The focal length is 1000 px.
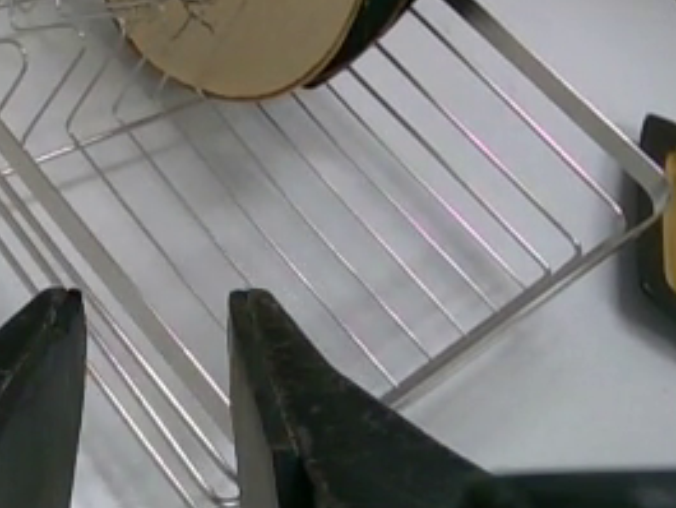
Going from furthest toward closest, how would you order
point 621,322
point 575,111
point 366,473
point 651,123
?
point 651,123 → point 621,322 → point 575,111 → point 366,473

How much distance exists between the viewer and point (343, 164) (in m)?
0.615

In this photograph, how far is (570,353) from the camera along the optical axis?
1.961ft

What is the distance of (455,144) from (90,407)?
32.9cm

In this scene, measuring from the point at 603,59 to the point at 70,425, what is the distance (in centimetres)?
75.3

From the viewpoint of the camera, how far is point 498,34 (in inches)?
23.19

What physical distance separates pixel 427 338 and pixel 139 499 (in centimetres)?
19.5

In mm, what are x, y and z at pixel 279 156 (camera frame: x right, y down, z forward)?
(-36, -58, 597)

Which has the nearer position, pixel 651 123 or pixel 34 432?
pixel 34 432

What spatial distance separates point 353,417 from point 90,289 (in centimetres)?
40.1

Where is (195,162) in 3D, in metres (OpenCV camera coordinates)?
(-0.082, -0.052, 0.564)

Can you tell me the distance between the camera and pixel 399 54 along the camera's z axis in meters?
0.710

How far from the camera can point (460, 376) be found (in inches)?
21.75

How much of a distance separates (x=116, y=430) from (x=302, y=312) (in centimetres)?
12.8

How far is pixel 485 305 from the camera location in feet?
1.945

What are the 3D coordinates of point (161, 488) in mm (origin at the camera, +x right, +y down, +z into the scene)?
(-78, 103, 437)

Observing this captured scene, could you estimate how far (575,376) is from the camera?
0.588 metres

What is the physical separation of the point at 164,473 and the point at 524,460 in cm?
19.5

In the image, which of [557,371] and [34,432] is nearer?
[34,432]

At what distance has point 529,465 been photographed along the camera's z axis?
1.752 feet

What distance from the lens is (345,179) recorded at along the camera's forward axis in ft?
1.993

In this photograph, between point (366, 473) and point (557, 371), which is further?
point (557, 371)

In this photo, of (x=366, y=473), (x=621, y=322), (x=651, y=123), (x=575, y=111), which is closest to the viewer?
(x=366, y=473)
